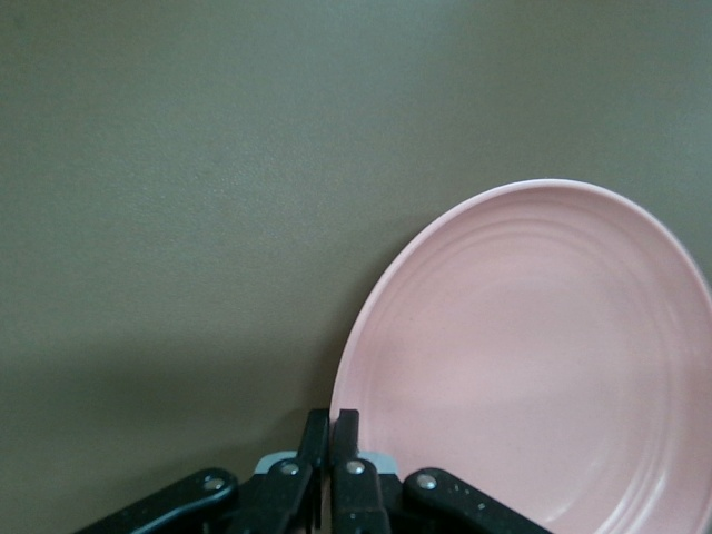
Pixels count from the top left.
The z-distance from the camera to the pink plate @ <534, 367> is 7.5 inches.
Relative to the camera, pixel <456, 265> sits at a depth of 6.9 inches.
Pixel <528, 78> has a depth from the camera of 8.2 inches.
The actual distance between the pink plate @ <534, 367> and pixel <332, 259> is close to 4.0 inches.
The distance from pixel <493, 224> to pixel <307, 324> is 3.4 inches.
